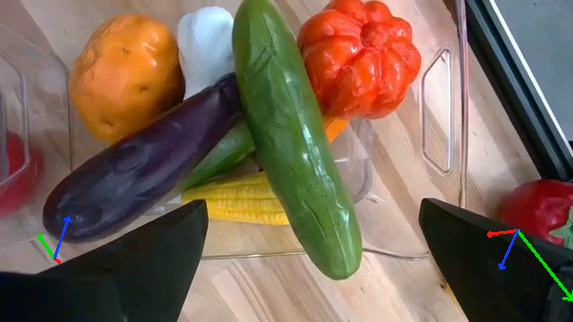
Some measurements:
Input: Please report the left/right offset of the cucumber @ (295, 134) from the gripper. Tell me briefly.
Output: Roughly 0.8 cm left for the cucumber @ (295, 134).
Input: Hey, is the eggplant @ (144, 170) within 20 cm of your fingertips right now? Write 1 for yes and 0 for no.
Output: 1
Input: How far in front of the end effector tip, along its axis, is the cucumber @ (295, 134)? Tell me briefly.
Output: Approximately 5.2 cm.
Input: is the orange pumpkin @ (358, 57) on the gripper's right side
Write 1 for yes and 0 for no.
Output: 1
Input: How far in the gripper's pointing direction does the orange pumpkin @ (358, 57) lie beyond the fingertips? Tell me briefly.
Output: 8.5 cm in the pointing direction.
